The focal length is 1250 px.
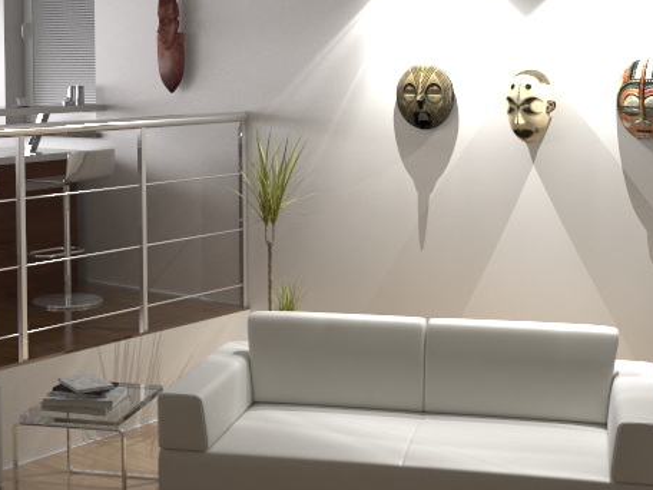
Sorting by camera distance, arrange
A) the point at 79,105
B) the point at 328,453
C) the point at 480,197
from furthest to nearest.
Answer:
the point at 79,105
the point at 480,197
the point at 328,453

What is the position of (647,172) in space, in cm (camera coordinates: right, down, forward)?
(135, -31, 537)

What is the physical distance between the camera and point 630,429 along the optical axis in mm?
4248

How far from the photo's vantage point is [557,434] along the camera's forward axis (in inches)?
186

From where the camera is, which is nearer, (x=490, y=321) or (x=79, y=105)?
(x=490, y=321)

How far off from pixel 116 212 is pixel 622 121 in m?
3.18

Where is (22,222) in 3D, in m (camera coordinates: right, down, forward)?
(-1.35, -0.10, 5.50)

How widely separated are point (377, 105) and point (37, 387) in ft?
6.86

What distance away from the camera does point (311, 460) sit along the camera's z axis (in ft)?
14.8

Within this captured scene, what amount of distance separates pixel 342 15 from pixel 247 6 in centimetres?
63

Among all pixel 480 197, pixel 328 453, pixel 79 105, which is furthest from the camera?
pixel 79 105

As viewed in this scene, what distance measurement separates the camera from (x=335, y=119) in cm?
630

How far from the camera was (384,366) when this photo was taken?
5035 millimetres

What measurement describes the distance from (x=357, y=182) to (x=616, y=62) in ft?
4.85

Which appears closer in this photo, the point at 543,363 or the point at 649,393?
the point at 649,393

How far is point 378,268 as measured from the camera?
6.26 meters

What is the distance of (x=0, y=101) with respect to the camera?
7.87m

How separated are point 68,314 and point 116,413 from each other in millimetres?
1733

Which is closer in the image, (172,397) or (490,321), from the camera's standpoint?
(172,397)

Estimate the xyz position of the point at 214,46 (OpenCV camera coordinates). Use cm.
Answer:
(-61, -108, 673)

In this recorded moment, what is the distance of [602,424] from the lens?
4899 mm

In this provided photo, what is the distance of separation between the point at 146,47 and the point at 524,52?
239 cm

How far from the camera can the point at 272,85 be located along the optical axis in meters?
6.52
